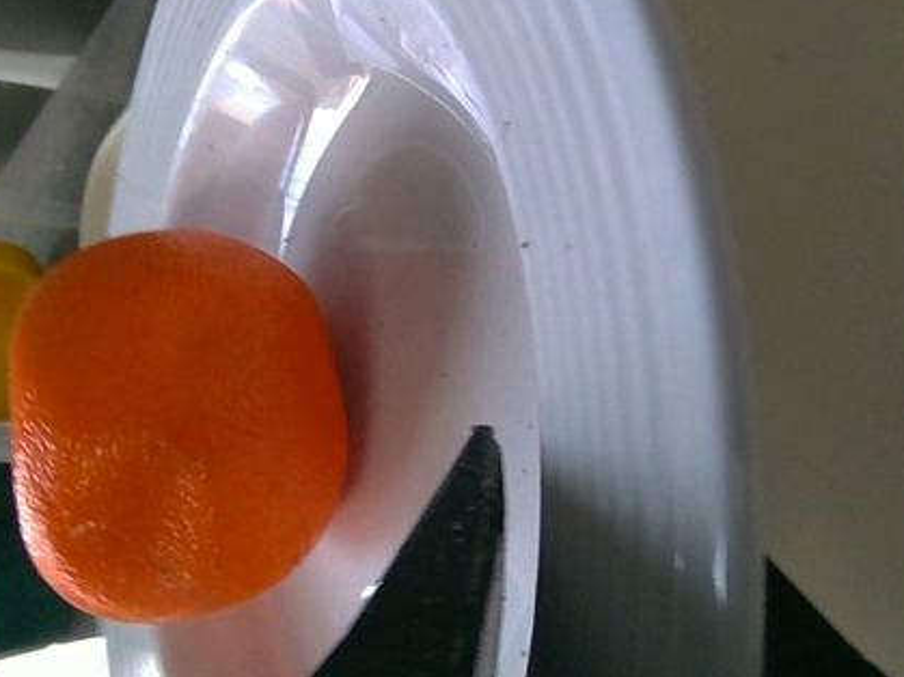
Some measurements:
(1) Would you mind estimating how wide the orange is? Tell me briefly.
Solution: Maybe 5.6cm.
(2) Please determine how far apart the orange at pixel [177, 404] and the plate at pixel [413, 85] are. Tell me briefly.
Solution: About 6.8cm.
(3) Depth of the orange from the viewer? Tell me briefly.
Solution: Estimated at 14.3cm.
